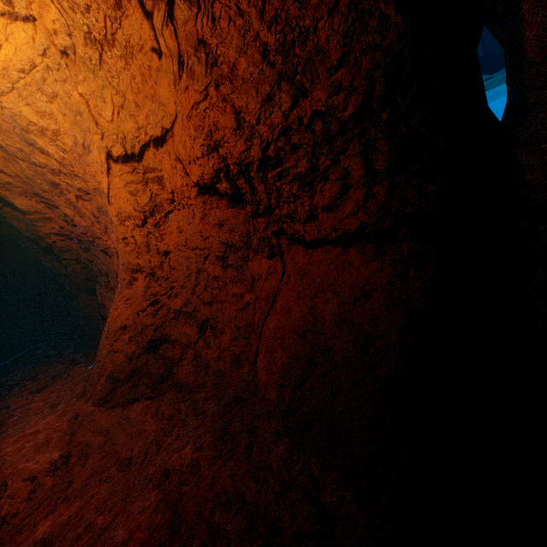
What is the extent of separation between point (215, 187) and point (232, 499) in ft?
6.27

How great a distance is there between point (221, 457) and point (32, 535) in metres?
1.42

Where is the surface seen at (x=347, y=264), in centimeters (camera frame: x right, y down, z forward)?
(43, -5, 158)

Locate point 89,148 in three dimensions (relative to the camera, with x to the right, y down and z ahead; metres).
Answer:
(-2.19, -1.49, 3.25)

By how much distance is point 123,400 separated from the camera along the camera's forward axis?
9.40 ft

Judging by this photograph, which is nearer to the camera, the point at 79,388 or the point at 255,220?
the point at 255,220

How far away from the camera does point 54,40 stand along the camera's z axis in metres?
2.82

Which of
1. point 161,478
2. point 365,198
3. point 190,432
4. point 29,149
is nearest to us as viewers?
point 365,198

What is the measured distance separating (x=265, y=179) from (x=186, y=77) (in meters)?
0.95

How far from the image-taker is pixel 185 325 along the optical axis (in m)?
2.92

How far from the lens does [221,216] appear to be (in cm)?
228

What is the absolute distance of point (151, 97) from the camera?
253 centimetres

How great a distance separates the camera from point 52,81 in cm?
310

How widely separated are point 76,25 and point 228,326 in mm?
3199

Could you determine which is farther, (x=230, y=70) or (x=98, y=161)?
(x=98, y=161)

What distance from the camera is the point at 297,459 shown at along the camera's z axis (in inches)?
55.4

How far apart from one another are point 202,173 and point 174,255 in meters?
1.15

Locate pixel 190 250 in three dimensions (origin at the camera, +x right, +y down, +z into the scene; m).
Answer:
(-0.85, -0.23, 2.79)

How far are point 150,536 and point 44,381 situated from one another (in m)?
4.30

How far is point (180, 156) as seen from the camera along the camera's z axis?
223 cm

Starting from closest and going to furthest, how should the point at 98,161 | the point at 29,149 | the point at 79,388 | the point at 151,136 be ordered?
the point at 151,136
the point at 98,161
the point at 79,388
the point at 29,149

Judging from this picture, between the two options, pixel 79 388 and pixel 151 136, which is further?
pixel 79 388

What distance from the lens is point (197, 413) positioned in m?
2.41
